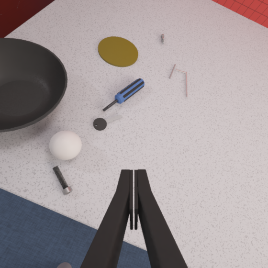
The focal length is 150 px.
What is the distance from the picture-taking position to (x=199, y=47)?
1.374 ft

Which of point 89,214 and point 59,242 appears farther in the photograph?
point 59,242

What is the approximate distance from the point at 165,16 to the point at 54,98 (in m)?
0.414

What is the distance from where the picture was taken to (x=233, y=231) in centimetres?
24.3

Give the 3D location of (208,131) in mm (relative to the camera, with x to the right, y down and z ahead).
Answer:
(153, -4, 310)

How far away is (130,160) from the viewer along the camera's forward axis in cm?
25.2

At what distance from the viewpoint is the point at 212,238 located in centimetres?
23.2

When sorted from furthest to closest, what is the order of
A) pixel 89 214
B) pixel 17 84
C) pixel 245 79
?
pixel 245 79
pixel 17 84
pixel 89 214

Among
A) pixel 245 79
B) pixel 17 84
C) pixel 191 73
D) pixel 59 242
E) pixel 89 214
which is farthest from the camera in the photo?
pixel 59 242

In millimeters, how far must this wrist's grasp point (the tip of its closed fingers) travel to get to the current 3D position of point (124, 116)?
193

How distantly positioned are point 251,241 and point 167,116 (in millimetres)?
249

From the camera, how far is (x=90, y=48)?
33.1cm

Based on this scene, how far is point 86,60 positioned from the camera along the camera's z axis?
0.315 m

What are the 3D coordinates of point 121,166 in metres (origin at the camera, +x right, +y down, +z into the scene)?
(-0.021, 0.053, 0.245)

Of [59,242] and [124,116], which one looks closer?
[124,116]

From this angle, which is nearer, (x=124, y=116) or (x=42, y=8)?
(x=124, y=116)

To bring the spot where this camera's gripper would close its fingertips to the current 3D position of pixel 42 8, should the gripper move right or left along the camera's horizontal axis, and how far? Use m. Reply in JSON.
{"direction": "left", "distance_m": 0.385}

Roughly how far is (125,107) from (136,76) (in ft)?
0.284

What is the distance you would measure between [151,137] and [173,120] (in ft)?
0.202

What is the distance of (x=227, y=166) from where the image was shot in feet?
0.942

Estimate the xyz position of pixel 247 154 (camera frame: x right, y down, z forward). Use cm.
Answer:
(23.3, 4.2, 30.9)

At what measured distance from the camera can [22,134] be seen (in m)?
0.232

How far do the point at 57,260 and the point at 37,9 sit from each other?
4.115ft

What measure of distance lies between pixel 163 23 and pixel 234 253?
1.768ft

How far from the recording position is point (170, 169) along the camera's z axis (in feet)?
0.856

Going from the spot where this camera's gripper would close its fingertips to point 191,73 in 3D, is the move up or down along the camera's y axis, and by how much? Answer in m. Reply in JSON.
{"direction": "up", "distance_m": 0.181}

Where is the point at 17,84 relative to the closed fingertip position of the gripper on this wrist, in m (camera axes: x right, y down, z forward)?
(-0.199, -0.116, 0.158)
